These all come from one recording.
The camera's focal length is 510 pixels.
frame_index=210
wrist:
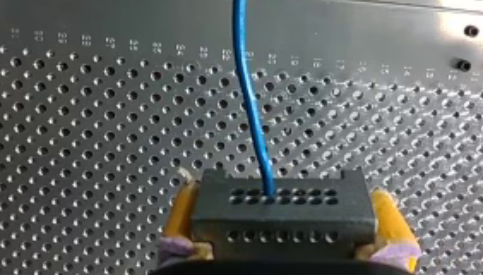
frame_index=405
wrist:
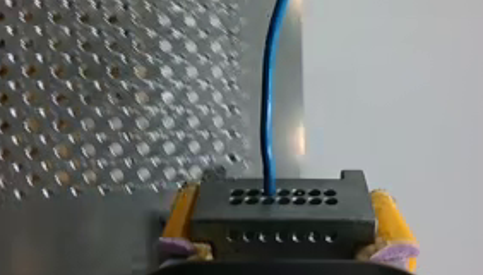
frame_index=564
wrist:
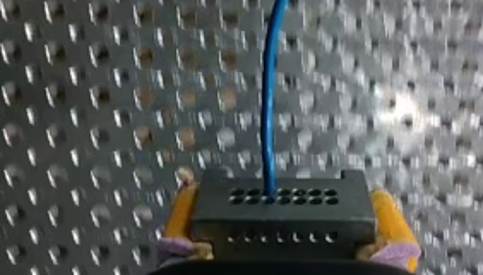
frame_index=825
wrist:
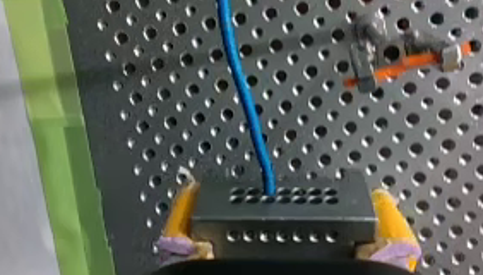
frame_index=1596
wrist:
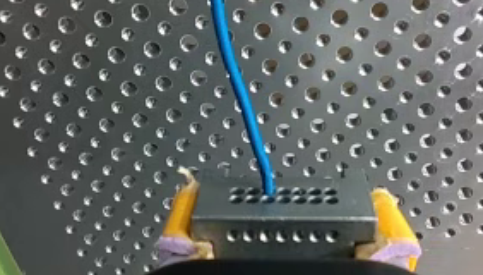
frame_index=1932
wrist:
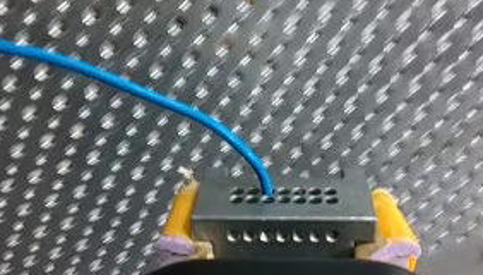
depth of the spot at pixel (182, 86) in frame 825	13.7 inches.
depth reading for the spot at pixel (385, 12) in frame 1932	11.0 inches.
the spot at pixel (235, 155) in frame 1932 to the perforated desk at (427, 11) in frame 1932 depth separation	1.9 inches.
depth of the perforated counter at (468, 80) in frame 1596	10.6 inches.
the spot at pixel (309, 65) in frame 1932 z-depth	11.6 inches.
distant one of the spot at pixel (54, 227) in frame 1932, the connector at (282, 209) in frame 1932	The spot at pixel (54, 227) in frame 1932.
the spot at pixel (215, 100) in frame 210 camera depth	18.2 inches.
